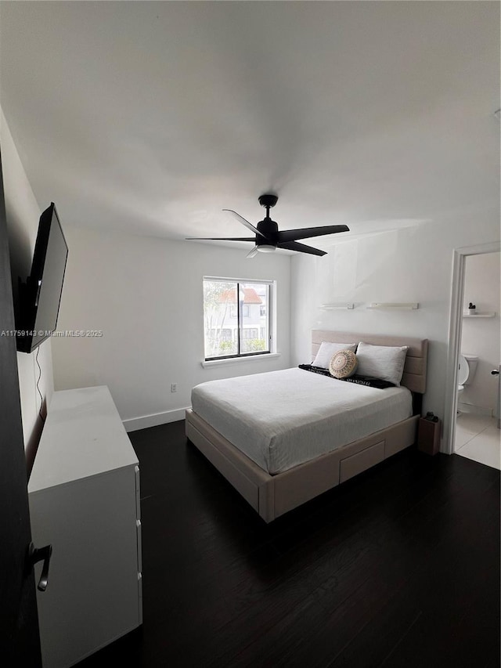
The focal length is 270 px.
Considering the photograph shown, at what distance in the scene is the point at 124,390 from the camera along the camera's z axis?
3.43 metres

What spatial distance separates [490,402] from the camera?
3850mm

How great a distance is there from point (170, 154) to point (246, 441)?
6.73 ft

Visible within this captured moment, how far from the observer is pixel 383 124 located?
4.59 ft

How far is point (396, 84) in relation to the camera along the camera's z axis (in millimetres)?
1141

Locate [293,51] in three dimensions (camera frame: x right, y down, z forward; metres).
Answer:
(0.16, -1.04, 1.01)

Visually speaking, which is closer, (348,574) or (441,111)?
(441,111)

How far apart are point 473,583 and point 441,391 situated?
180 cm

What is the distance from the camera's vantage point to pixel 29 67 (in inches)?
42.1

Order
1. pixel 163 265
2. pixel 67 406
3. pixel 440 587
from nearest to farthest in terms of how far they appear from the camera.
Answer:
1. pixel 440 587
2. pixel 67 406
3. pixel 163 265

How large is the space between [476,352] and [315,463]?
346 centimetres

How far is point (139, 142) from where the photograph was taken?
154cm

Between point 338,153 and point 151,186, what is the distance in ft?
4.45

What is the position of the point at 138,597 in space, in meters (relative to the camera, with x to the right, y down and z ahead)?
(-0.54, 1.29, 1.33)

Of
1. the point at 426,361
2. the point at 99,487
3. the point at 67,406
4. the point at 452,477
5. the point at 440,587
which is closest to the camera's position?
the point at 99,487

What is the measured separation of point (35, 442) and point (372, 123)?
2672mm

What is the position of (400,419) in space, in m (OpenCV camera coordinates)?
(1.58, 0.90, 2.88)

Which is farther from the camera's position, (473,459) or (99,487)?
(473,459)

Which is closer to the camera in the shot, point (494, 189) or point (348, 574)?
point (348, 574)

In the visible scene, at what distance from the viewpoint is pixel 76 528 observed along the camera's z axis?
1190 mm

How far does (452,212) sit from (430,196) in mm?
643

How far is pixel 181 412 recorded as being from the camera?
12.7ft

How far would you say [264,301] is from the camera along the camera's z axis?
480cm
